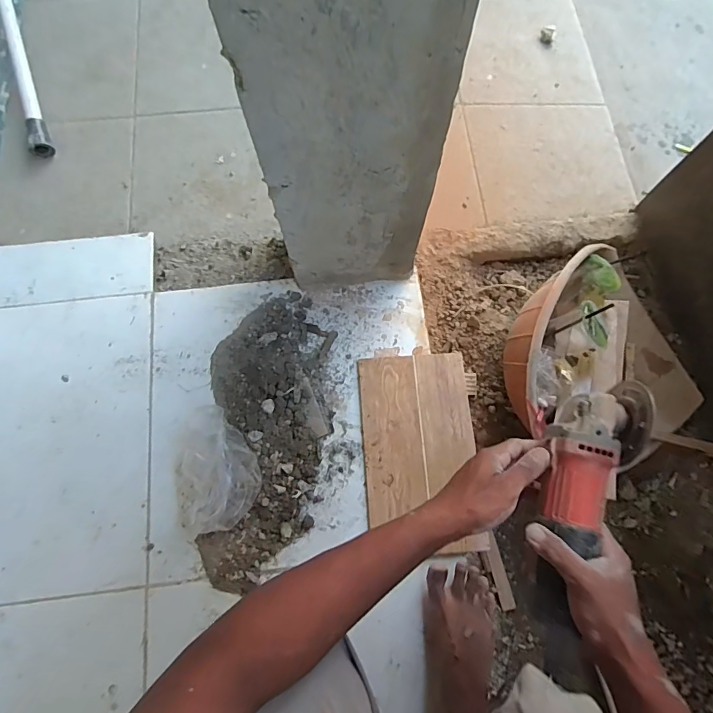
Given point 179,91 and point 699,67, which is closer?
point 179,91

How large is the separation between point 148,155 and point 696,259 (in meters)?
1.191

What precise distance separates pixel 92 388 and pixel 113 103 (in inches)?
28.86

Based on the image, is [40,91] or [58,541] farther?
[40,91]

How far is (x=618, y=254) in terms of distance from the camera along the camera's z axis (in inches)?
37.15

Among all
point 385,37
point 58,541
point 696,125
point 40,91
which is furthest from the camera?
point 696,125

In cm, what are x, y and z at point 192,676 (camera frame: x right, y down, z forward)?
(-13.1, 25.5, 34.2)

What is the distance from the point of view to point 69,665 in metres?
0.640

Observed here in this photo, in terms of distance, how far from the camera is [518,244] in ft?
3.181

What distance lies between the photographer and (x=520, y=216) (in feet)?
3.279

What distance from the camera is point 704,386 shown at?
842 mm

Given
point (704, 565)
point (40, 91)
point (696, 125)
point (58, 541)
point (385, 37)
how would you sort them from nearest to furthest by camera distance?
point (385, 37) < point (58, 541) < point (704, 565) < point (40, 91) < point (696, 125)

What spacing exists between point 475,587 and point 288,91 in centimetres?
69.0

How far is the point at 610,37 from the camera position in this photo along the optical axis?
1242 mm

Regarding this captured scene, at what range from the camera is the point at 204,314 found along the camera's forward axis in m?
0.790

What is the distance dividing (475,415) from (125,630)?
0.714 m

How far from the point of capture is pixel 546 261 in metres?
1.020

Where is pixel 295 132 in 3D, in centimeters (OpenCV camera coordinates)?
(-6.4, -23.7, 45.3)

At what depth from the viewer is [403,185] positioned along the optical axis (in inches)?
22.00

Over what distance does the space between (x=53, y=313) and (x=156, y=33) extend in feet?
2.701

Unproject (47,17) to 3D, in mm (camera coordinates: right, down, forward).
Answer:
(-771, -845, 1071)

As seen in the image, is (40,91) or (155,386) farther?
(40,91)

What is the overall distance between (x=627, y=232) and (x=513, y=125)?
39.7cm
